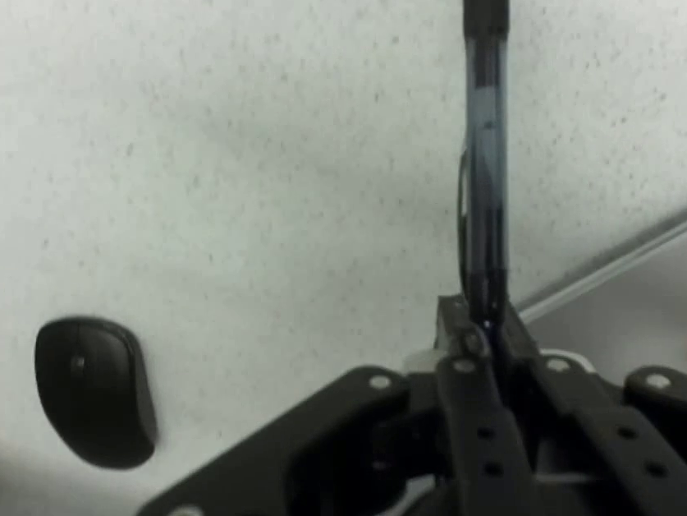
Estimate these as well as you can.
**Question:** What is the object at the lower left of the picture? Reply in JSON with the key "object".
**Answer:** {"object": "black computer mouse"}

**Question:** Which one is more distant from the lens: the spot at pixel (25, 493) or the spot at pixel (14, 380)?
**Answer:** The spot at pixel (25, 493).

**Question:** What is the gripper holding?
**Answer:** A pen with a clear barrel

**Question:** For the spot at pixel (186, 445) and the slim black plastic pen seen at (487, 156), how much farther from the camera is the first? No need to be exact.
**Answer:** 254 mm.

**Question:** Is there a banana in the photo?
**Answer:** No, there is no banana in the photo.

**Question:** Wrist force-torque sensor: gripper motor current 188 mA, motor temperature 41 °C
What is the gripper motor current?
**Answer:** 188 mA

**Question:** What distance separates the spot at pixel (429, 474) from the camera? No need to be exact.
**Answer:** 126 mm.

